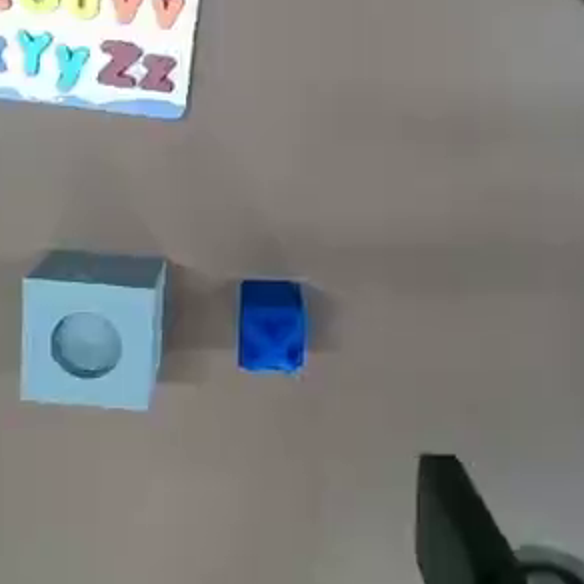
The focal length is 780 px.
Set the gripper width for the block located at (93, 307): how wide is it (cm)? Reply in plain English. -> In reality, the block located at (93, 307) is 9.5 cm wide.
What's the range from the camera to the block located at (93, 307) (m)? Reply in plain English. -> The block located at (93, 307) lies at roughly 0.533 m from the camera.
